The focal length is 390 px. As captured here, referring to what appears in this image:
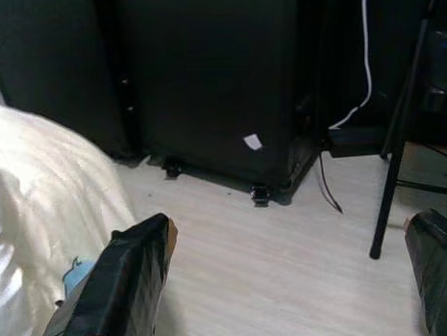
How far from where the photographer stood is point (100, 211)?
42.2 cm

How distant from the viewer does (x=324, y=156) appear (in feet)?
3.793

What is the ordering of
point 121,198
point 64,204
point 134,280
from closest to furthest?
point 134,280 → point 64,204 → point 121,198

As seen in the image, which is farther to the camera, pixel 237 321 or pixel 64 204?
pixel 237 321

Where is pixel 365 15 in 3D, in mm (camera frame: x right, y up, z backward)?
(369, 392, -995)

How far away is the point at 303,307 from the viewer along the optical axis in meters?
0.751

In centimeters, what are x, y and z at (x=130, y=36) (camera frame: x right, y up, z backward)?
(-21.1, 30.1, -91.8)

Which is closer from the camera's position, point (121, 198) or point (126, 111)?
point (121, 198)

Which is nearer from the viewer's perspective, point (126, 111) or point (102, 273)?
point (102, 273)

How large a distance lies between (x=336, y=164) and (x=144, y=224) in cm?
108.4

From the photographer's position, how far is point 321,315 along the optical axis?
2.407 feet

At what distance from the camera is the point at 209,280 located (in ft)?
2.696

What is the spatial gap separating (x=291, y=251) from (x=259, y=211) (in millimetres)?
149

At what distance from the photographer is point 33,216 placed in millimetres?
324

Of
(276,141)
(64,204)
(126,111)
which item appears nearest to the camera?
(64,204)

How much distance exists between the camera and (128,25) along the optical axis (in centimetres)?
90.4

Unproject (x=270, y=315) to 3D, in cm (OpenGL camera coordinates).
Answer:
(9.2, -28.6, -74.4)

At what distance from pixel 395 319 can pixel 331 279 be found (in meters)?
0.144

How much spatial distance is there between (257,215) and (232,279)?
0.660 feet

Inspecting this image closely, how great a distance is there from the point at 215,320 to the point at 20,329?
51.3 cm

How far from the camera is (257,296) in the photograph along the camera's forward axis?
0.783m

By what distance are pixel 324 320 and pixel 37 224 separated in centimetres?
58.2

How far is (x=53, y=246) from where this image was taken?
32.7cm
